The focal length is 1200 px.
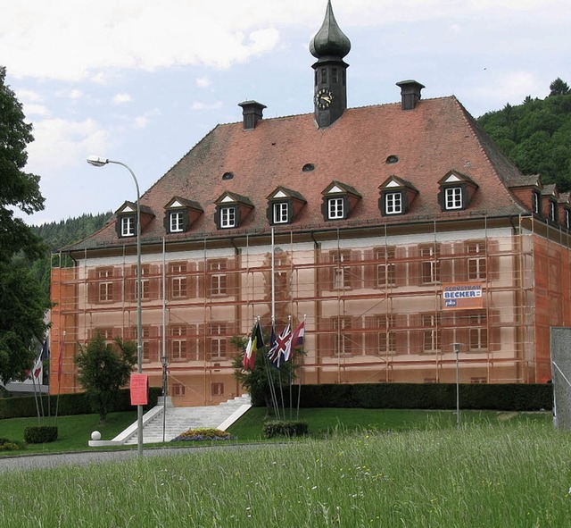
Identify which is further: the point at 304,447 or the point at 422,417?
the point at 422,417

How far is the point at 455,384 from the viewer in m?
55.4

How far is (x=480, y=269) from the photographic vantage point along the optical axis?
59.1 meters

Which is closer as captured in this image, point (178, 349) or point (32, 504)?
point (32, 504)

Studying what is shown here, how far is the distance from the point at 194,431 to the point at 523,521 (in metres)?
40.9

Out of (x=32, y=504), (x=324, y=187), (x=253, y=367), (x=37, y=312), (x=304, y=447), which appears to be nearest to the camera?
(x=32, y=504)

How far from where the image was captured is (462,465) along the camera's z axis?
49.6 ft

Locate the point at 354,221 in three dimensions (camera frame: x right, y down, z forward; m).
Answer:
(3.61, -2.24, 62.53)

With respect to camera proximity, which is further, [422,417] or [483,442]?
[422,417]

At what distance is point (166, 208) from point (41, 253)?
68.8 feet

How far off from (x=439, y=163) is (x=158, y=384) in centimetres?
1931

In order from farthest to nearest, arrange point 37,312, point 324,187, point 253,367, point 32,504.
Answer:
1. point 324,187
2. point 253,367
3. point 37,312
4. point 32,504

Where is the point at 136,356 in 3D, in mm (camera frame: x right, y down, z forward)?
(-7542, 4683, 60406)

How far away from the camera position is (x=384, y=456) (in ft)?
55.3

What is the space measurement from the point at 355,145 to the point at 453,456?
51423 millimetres

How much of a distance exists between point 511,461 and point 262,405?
147 ft

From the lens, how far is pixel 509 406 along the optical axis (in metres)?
53.8

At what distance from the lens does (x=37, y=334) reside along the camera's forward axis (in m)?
45.5

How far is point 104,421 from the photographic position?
196 feet

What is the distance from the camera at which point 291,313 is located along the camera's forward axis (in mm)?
63031

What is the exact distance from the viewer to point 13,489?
59.4ft

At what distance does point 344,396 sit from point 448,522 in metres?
46.9

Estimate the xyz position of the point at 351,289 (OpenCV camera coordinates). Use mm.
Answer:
(3426, 1288, 61688)
